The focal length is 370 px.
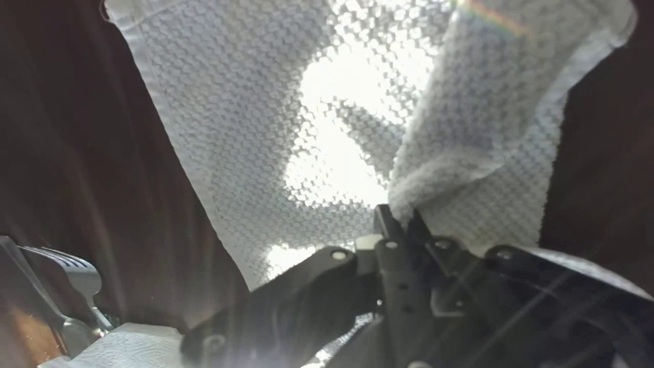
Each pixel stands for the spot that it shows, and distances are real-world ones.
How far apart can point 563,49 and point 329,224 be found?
0.393 feet

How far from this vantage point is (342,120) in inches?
6.31

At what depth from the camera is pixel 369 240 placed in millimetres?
143

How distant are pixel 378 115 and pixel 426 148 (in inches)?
0.95

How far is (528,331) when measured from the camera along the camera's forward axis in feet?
0.258

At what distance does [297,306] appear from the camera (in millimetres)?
98

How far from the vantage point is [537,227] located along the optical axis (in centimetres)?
17.4

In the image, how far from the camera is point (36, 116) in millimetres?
203

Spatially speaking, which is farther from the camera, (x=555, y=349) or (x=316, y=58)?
(x=316, y=58)

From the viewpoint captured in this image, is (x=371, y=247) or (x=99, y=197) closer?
(x=371, y=247)

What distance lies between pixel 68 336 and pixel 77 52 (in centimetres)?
27.2

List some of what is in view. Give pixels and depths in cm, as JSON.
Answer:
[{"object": "white textured towel", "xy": [205, 102], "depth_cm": 16.5}, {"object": "fork", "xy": [85, 279], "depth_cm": 28.0}]

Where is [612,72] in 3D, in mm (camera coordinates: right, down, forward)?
(109, -44, 144)

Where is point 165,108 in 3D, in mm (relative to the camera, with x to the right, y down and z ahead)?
(-75, -35, 172)

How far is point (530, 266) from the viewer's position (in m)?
0.113

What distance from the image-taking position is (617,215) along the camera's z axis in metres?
0.184
